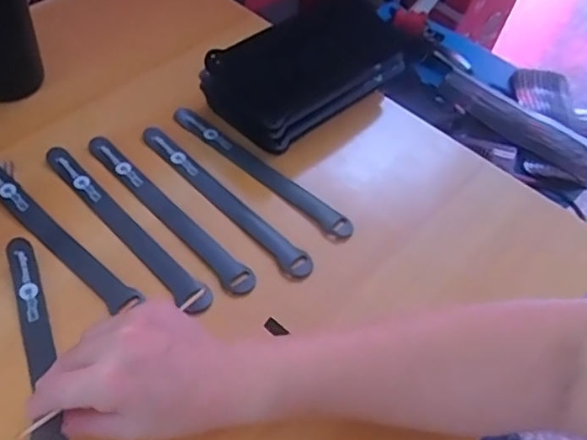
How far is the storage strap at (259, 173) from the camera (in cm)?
50.7
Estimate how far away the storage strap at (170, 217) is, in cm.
47.4
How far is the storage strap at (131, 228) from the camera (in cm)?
46.6
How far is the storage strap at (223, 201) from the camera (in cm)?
49.0
